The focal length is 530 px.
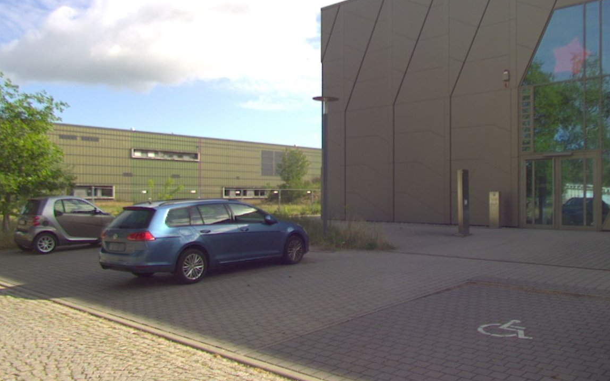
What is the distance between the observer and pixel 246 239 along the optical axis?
10.6 m

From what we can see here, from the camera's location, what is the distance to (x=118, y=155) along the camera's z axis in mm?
74970

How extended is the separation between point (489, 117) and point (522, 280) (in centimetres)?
1163

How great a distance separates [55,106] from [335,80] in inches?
462

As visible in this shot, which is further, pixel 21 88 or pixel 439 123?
pixel 439 123

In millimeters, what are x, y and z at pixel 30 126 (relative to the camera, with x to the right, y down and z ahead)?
(-8957, -2043, 18299)

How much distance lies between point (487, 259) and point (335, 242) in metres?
4.39

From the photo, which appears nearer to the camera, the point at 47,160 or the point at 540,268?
the point at 540,268

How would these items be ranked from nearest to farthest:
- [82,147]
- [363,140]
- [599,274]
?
[599,274]
[363,140]
[82,147]

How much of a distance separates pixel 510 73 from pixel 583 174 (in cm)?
435

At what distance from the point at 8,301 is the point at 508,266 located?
342 inches

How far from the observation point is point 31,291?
9.71 metres

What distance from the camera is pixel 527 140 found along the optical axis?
59.3ft

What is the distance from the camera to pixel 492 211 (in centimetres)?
1818

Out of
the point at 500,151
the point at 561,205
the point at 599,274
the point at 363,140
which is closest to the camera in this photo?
the point at 599,274

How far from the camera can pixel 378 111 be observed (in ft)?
74.7

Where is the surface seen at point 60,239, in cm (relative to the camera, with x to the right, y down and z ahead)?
(-678, 134, 1551)

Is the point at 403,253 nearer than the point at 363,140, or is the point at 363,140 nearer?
the point at 403,253

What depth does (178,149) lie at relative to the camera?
8119 cm

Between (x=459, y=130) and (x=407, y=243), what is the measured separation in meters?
6.77

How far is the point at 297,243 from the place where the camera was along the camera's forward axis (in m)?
11.7

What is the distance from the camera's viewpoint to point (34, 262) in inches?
545

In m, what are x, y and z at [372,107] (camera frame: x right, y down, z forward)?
(3.01, -3.55, 23.02)
